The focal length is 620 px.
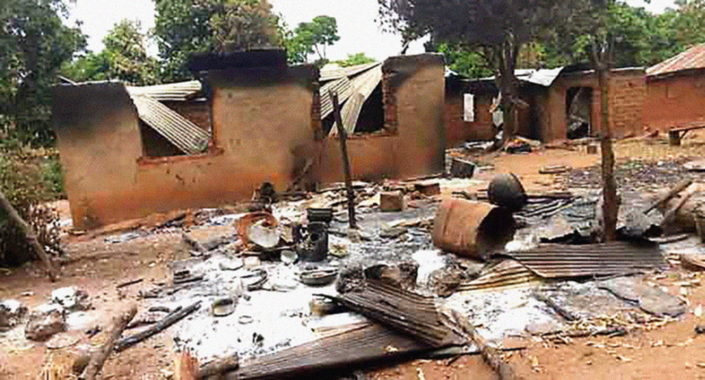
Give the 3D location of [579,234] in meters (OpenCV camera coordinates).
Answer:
(2.42, 0.47, 6.66)

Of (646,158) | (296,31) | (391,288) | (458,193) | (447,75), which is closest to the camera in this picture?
(391,288)

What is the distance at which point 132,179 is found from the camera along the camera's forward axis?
1084cm

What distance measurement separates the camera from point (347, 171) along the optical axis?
8289mm

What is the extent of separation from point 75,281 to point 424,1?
12502 mm

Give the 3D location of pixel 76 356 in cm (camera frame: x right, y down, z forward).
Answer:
(-209, 126, 472)

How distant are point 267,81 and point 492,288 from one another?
721 centimetres

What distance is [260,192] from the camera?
1138 centimetres

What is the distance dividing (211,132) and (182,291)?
19.2 ft

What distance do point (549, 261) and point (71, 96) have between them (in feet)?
26.9

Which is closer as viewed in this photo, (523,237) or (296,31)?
(523,237)

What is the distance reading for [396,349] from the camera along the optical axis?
441 centimetres

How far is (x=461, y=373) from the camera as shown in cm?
413

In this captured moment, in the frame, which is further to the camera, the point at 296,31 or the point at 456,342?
the point at 296,31

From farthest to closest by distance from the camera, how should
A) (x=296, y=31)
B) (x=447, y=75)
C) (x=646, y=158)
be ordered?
(x=296, y=31) > (x=447, y=75) > (x=646, y=158)

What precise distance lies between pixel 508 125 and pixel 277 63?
874 centimetres

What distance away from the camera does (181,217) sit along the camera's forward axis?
34.5ft

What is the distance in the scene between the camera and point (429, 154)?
13.1 metres

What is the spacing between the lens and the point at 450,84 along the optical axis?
20.2 metres

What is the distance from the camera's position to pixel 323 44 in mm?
29250

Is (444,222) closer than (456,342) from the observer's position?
No

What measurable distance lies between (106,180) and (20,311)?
5.21m

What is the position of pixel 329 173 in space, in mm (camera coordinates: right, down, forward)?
(-451, -321, 12422)
